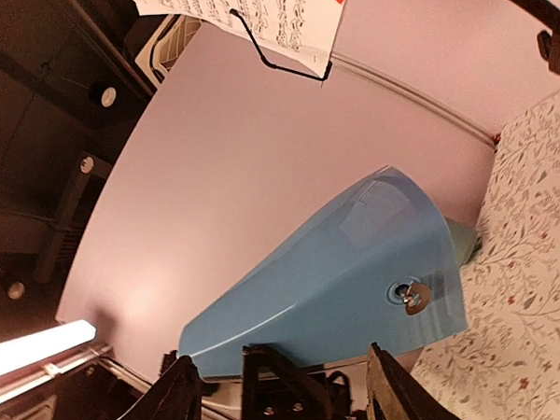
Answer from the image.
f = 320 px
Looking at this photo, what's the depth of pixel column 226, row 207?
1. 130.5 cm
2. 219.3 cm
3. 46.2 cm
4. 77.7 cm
4. 77.7 cm
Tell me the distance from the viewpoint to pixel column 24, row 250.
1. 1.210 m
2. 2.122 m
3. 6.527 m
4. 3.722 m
2. 2.122 m
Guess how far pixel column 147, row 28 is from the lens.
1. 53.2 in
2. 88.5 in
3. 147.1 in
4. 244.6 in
2. 88.5 in
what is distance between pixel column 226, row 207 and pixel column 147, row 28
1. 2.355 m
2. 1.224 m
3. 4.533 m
1. 2.355 m
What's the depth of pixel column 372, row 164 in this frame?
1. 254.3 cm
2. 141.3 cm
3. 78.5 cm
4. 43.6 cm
3. 78.5 cm
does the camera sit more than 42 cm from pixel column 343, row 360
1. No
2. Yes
1. No
